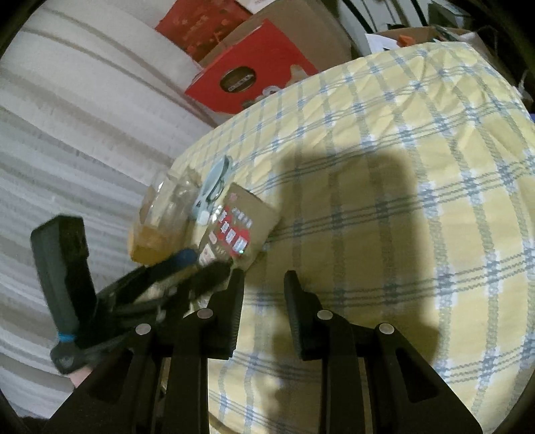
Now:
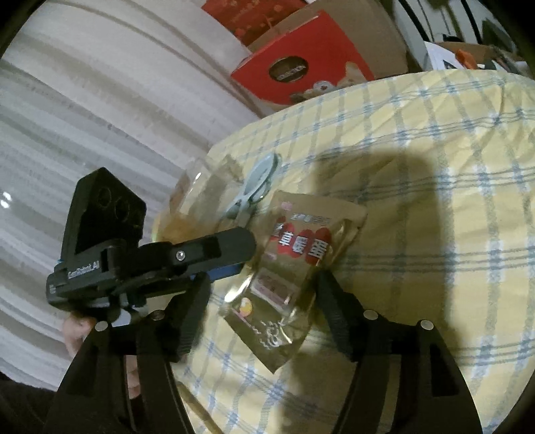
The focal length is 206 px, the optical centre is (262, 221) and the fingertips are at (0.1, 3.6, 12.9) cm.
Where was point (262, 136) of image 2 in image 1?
[216, 143]
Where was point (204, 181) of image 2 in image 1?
[169, 192]
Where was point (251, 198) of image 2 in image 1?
[208, 197]
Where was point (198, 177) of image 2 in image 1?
[162, 187]
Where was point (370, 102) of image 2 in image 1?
[304, 97]
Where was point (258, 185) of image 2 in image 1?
[213, 185]
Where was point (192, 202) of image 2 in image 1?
[159, 211]
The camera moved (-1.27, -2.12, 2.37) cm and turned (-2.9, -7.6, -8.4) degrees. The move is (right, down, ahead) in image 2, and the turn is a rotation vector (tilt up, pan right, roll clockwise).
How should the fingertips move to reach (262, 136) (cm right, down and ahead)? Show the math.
In image 1: (216, 143)
Lens distortion: small
With the camera's turn undone = (216, 143) rotated by (2.9, 7.6, 8.4) degrees = (256, 128)
Shift in y = 128 − 136 = -8 px, too small to triangulate
Depth by eye ≈ 26.8 cm
Right of the camera ≈ 0.1 cm
Down from the camera ≈ -11.8 cm
Offset = (right, down, depth) − fingertips = (0.1, -11.8, 26.8) − (0.1, 3.6, 12.9) = (0.0, -15.4, 13.9) cm
Would the fingertips close on that exact spot? no
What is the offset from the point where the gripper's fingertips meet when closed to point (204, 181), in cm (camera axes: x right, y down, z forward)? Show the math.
In image 1: (169, 192)
Lens distortion: too large to triangulate
Depth by eye ≈ 20.4 cm
Right of the camera ≈ -5.9 cm
Down from the camera ≈ -4.2 cm
Offset = (right, down, depth) − fingertips = (-5.9, -4.2, 20.4) − (0.1, 3.6, 12.9) = (-6.0, -7.8, 7.5) cm
Would the fingertips close on that exact spot? no
